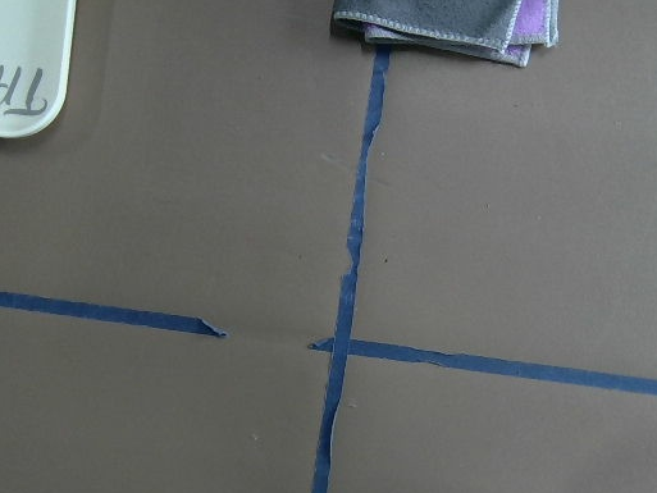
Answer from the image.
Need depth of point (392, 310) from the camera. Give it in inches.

14.8

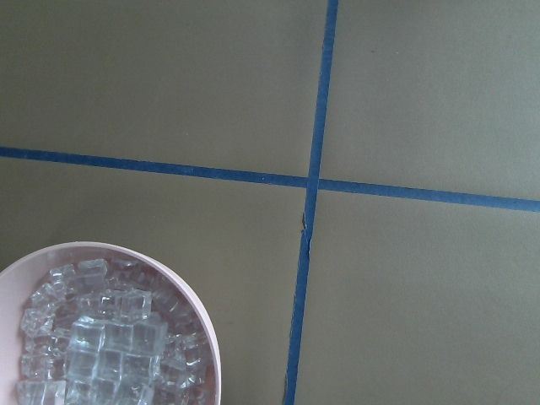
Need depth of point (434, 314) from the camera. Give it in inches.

14.0

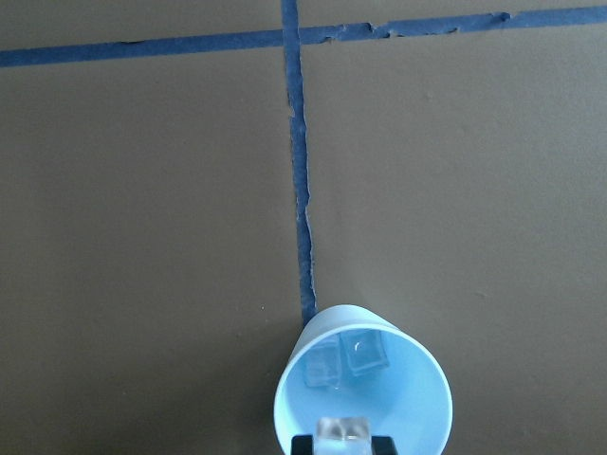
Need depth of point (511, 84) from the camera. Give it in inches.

10.3

